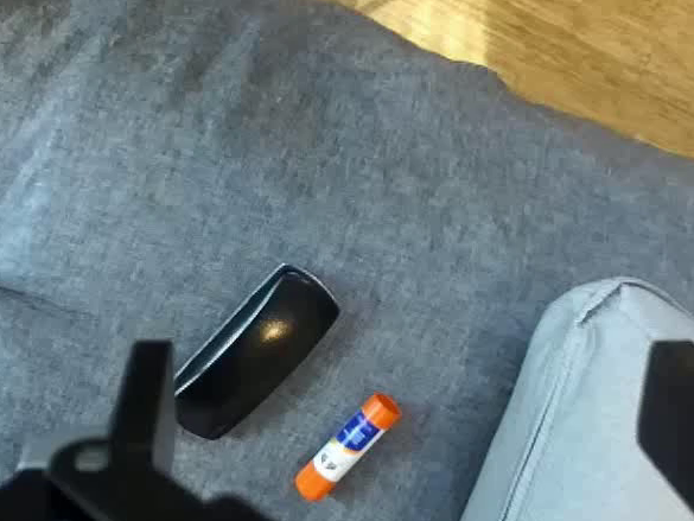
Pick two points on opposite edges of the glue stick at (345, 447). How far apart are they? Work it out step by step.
True span ≈ 10.9 cm
Opposite edges: (301, 494), (392, 400)
Apparent span = √((392 − 301)² + (494 − 400)²) = 131 px
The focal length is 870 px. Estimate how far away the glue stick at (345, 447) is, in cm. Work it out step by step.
Depth = focal length × true span / apparent span = 870 × 10.9 / 131 = 72.4 cm
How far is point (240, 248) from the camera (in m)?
0.68
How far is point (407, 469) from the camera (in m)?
0.73
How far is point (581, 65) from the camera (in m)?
1.23
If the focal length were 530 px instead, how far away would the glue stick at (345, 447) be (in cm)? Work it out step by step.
Depth = focal length × true span / apparent span = 530 × 10.9 / 131 = 44.1 cm
